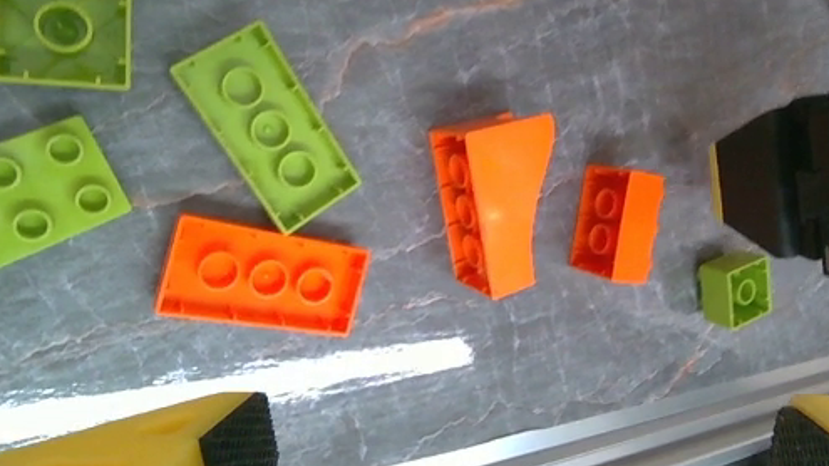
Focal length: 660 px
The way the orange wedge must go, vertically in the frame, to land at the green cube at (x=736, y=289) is down.
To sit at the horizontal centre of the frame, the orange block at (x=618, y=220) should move left.
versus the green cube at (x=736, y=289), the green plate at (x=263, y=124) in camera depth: closer
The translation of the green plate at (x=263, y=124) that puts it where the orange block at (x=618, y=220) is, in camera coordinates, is 12.7 centimetres right, 3.5 centimetres down and 6.3 centimetres forward.
